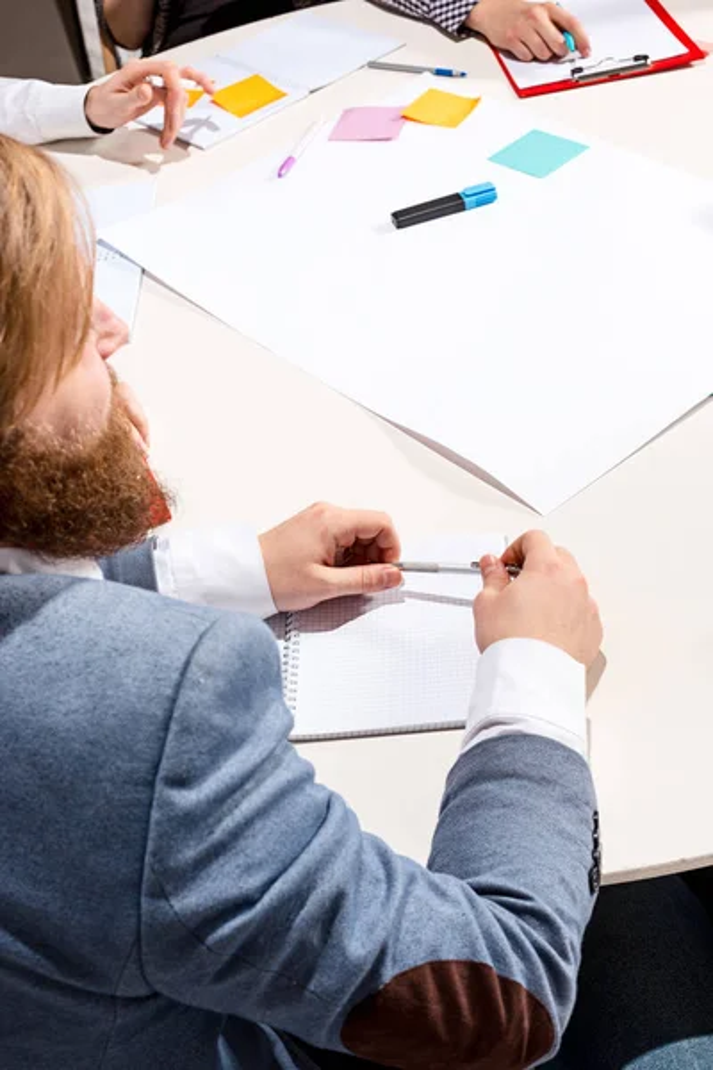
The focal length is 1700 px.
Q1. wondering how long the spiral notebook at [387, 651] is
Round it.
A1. around 0.2 m

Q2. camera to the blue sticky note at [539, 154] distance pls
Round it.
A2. around 1.8 m

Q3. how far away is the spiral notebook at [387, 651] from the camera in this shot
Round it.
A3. around 1.3 m

